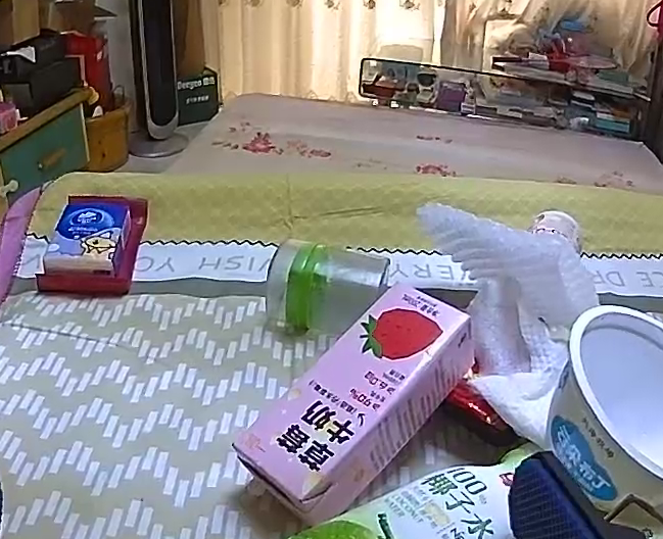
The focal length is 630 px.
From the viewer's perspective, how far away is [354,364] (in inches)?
11.70

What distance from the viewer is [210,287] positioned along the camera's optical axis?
0.438 m

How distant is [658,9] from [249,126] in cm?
193.2

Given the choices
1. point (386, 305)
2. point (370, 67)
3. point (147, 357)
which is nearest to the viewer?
point (386, 305)

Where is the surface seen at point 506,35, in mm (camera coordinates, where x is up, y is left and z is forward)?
(1106, -852, 2772)

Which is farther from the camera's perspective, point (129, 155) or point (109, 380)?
point (129, 155)

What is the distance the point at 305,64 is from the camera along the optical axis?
289.8 cm

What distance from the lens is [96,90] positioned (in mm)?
2274

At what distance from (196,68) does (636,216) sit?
2.611 meters

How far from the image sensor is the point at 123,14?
2.322m

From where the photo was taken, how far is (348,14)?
2.777 meters

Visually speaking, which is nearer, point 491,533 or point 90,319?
point 491,533

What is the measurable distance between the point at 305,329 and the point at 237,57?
2741mm

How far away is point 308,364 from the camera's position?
37.5 centimetres

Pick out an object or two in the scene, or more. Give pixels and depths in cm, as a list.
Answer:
- pink strawberry milk carton (356,400): 28.2 cm
- white tub (646,400): 25.5 cm
- red tray (133,247): 47.0 cm

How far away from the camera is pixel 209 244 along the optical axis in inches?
19.15

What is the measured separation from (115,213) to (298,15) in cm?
258.6

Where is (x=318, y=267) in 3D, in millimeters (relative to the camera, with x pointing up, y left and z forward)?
(1, 8, 388)
